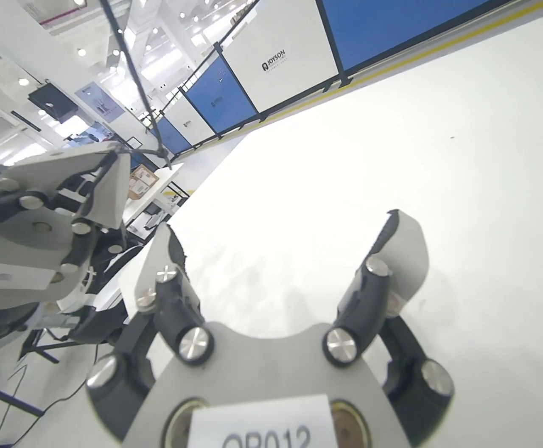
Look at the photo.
Q: Is it the case that the point at (116, 69) is closer to the camera than the point at (343, 11)? Write 1 for yes and 0 for no.
A: 0
Q: From where this photo was taken, how far away is the point at (387, 287)?
A: 69 mm
Q: I'm trying to tell which is farther from the camera, the point at (295, 145) or the point at (368, 213).
A: the point at (295, 145)
Q: the point at (186, 328) further than 140 mm from cam
Write 1 for yes and 0 for no.
A: 0
